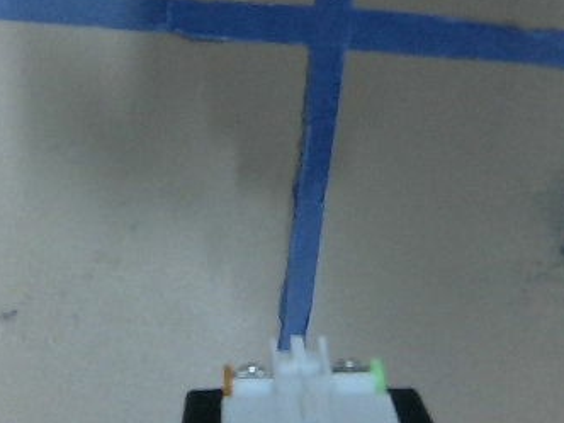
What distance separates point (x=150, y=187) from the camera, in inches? roughly 8.6 in
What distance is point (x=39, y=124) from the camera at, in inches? roughly 8.2 in
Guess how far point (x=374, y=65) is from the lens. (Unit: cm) roughly 20.9 cm
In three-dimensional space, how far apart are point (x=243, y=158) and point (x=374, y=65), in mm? roughly 44 mm
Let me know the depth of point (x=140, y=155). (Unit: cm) roughly 21.4 cm
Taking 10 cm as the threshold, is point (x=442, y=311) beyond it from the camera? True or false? true
